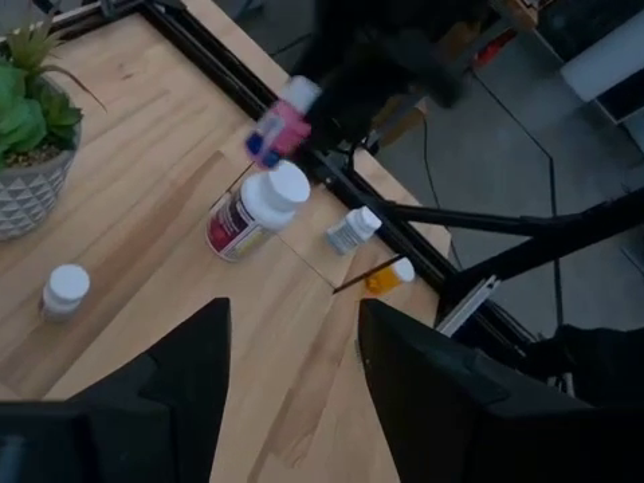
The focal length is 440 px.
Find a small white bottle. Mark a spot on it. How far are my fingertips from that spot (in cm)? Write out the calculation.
Where the fingertips would meet: at (300, 321), depth ≈ 11.0 cm
Small white bottle: at (65, 290), depth ≈ 37.9 cm
Forward = object depth − fingertip depth = 37.9 − 11.0 = 26.9 cm
Right of the fingertips ≈ -18.1 cm
Down from the fingertips ≈ 2.0 cm
Distance = √(forward² + right² + down²) = √(26.9² + (-18.1)² + 2.0²) = 32.5 cm
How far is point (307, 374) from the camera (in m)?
0.57
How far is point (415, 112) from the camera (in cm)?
255.5
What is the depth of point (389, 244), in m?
0.80
